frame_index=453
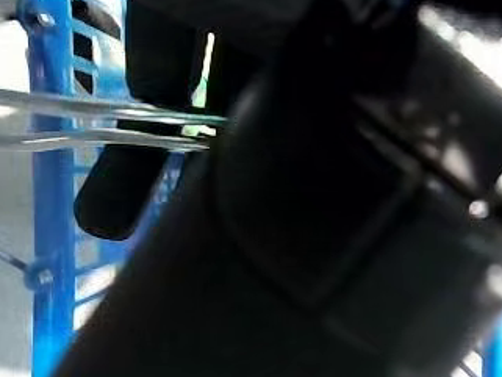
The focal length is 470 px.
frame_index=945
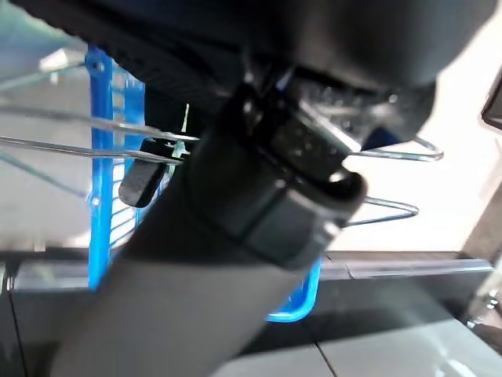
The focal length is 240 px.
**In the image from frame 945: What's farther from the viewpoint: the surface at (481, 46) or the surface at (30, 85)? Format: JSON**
{"estimate": "surface at (481, 46)"}

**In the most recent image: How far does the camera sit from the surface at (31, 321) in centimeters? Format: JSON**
{"estimate_cm": 45.9}

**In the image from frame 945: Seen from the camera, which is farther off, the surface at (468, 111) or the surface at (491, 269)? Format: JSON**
{"estimate": "surface at (491, 269)"}

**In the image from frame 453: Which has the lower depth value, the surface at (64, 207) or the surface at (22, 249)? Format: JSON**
{"estimate": "surface at (64, 207)"}

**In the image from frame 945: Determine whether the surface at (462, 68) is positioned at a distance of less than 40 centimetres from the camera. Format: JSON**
{"estimate": false}

